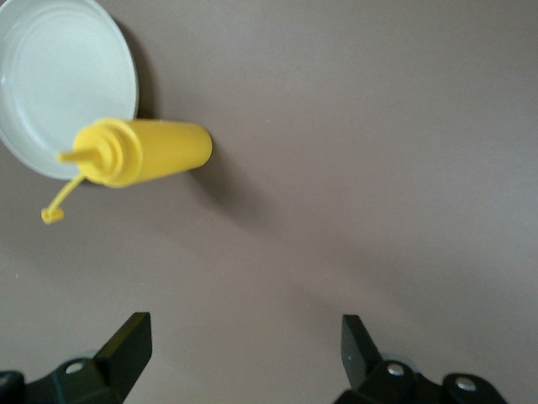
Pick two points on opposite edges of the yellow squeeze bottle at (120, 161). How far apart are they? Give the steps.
True size ~ 4.9 cm
Endpoints: (104, 120), (129, 184)
Apparent size = sqrt((129 - 104)**2 + (184 - 120)**2) = 69 px
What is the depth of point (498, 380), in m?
0.342
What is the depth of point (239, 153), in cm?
34.6
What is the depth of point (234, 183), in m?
0.353
